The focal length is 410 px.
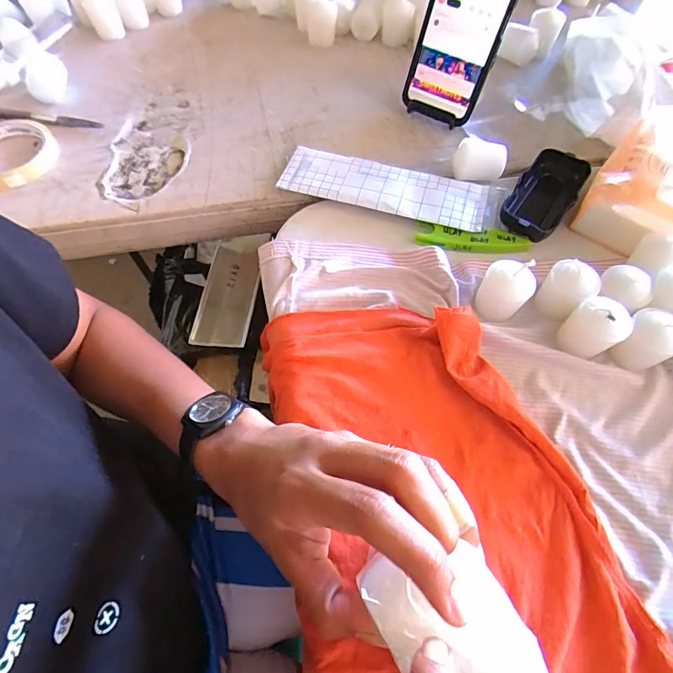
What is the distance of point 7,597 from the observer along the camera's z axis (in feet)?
0.586

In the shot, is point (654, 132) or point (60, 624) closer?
point (60, 624)

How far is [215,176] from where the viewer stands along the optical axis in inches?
16.40

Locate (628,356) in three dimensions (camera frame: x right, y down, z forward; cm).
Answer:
(22.9, 1.6, 32.1)

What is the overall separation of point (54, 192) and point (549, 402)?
494mm

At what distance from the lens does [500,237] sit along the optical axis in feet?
1.259

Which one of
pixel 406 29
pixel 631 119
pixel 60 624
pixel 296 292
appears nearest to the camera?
pixel 60 624

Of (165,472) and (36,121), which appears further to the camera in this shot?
(36,121)

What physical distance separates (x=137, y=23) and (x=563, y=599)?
0.777 metres

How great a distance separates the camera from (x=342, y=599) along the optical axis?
0.174 metres

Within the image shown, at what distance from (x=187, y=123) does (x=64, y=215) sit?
0.557 ft

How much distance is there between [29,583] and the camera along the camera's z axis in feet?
0.626

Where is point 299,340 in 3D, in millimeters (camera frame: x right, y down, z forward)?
(-30, 4, 330)

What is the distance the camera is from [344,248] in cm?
38.1

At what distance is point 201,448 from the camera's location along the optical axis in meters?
0.240

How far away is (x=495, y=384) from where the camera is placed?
11.87 inches

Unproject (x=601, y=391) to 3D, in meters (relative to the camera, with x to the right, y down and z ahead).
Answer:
(0.207, 0.043, 0.319)

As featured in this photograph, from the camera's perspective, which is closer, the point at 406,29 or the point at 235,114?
the point at 235,114

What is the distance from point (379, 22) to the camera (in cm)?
51.9

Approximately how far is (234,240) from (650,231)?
75.8cm

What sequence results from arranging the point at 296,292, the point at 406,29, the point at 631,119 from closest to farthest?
1. the point at 296,292
2. the point at 631,119
3. the point at 406,29

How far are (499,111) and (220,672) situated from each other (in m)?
0.637

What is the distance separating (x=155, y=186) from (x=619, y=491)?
485mm
